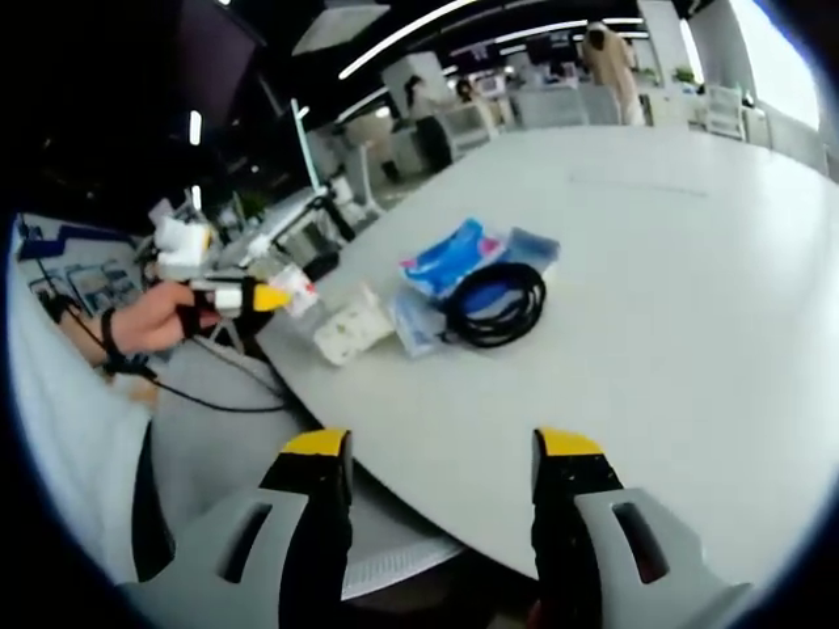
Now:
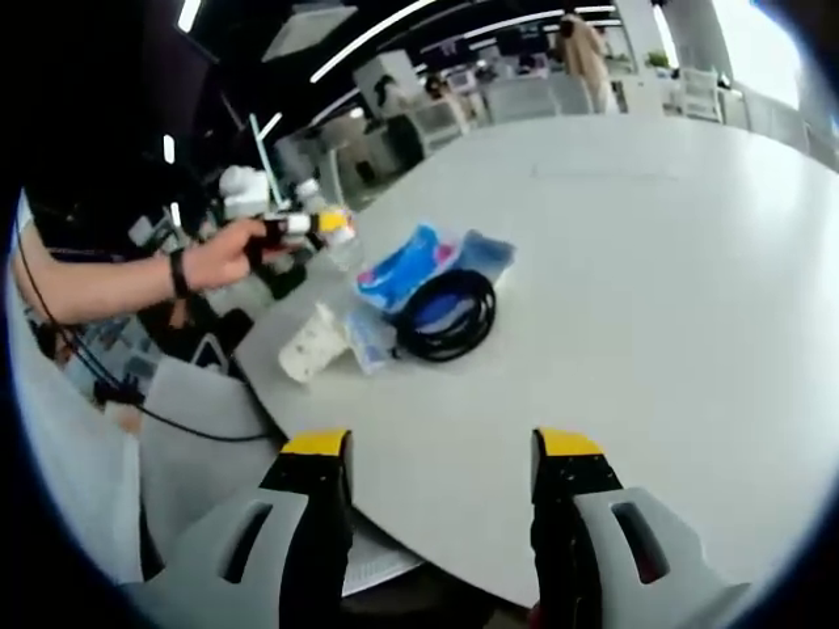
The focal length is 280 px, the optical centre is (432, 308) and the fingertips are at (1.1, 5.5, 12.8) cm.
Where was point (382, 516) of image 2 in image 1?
[421, 505]
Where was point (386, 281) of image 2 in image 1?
[433, 268]
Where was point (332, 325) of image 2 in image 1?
[377, 307]
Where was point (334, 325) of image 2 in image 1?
[380, 307]
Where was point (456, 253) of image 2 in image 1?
[502, 247]
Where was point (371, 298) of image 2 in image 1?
[418, 283]
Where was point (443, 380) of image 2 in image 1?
[491, 367]
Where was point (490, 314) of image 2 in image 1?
[538, 305]
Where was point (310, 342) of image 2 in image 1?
[352, 323]
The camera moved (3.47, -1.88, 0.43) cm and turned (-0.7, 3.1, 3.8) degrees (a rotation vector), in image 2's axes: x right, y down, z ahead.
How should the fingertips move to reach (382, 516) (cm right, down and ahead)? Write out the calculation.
In image 1: (421, 505)
Lens distortion: too large to triangulate
Depth ≈ 17.3 cm
Right of the camera ≈ -4.0 cm
Down from the camera ≈ 16.6 cm
From the fingertips = (right, down, depth) − fingertips = (-4.0, 16.6, 17.3) − (1.1, 5.5, 12.8) = (-5.1, 11.1, 4.5) cm
Is that point where the fingertips would close? no
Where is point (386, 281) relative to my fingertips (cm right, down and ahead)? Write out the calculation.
In image 1: (433, 268)
Lens distortion: small
Corrected for the turn = (433, 268) rotated by (0.7, -3.1, -3.8) degrees = (415, 265)
Shift in x = 415 − 386 = 29 px
Pixels from centre = 415 − 432 = -17 px
Depth = (focal length × move right − pixels from centre × move ahead) / shift = (280 × 3.47 − (-17) × 0.43) / 29 = (971.6 − (-7.31)) / 29 = 978.91 / 29 = 33.8 cm
Right of the camera ≈ -5.7 cm
Down from the camera ≈ -3.3 cm
From the fingertips = (right, down, depth) − fingertips = (-5.7, -3.3, 33.8) − (1.1, 5.5, 12.8) = (-6.8, -8.8, 21.0) cm
Is that point where the fingertips would close? no
